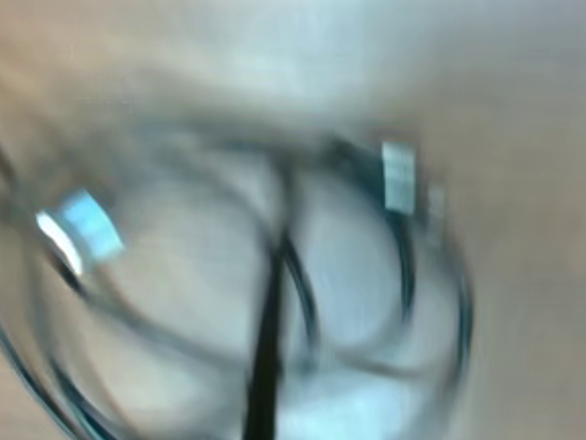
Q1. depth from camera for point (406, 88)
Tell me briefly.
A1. In this image, the depth of point (406, 88) is roughly 25.7 centimeters.

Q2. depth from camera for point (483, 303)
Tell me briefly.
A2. In this image, the depth of point (483, 303) is roughly 27.7 centimeters.

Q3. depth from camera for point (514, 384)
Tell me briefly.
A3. In this image, the depth of point (514, 384) is roughly 28.6 centimeters.

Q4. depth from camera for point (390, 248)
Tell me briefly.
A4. In this image, the depth of point (390, 248) is roughly 27.7 centimeters.

